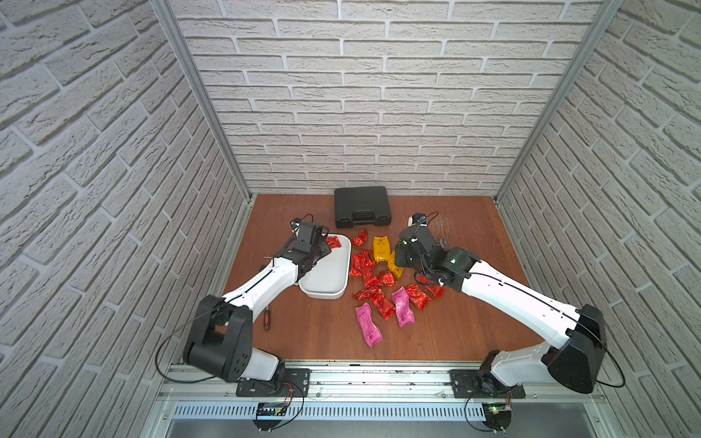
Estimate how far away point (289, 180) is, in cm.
120.7
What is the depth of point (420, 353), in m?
0.815
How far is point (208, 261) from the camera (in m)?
0.965
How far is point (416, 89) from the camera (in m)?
0.893
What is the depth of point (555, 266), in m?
0.910
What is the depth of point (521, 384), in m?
0.750
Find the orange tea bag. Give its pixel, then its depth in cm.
(379, 244), 102.6 cm
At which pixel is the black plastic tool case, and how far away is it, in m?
(353, 205), 1.177 m
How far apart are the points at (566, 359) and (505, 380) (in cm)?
25.1
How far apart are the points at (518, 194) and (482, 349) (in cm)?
66.7
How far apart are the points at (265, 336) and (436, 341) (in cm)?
54.2
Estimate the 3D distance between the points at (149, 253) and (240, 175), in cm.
55.1
